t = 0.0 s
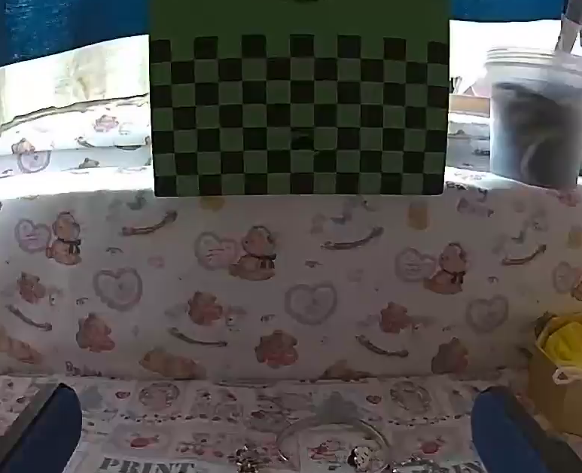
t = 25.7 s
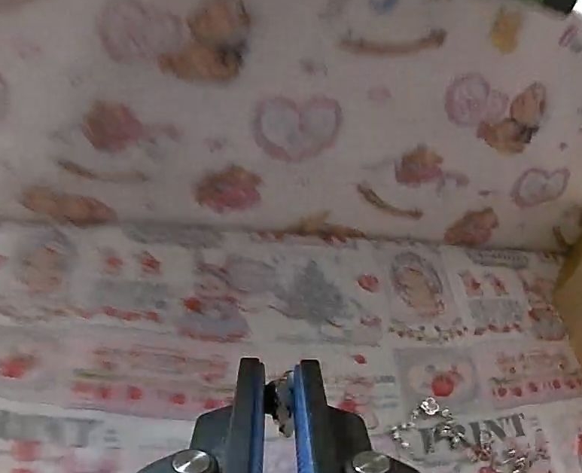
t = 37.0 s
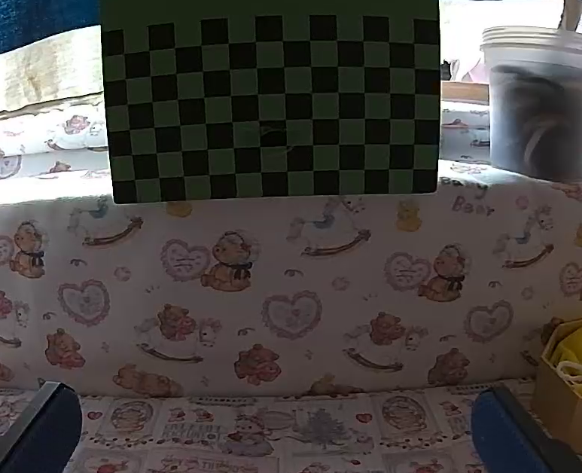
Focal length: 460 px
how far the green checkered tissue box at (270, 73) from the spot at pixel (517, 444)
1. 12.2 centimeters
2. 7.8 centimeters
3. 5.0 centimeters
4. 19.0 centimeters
4
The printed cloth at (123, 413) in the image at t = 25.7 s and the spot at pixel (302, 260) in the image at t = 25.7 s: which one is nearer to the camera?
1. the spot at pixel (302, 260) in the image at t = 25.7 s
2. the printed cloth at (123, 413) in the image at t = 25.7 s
2
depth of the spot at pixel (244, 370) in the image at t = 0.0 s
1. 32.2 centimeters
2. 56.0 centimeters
1
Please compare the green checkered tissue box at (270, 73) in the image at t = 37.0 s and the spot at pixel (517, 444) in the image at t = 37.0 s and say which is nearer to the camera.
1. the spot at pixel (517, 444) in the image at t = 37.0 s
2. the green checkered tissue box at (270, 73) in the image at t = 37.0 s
1
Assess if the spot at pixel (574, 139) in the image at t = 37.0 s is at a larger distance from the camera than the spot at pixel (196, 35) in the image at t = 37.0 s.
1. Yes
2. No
1
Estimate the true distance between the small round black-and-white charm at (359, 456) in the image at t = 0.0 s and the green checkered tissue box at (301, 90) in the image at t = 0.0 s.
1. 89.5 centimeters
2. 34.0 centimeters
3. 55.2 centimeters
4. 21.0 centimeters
4
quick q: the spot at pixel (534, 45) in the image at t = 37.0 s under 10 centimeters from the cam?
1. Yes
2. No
2
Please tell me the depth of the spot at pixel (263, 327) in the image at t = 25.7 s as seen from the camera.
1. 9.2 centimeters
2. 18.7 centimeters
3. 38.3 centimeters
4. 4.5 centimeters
2
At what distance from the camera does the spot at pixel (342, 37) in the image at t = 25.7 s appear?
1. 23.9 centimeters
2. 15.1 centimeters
2
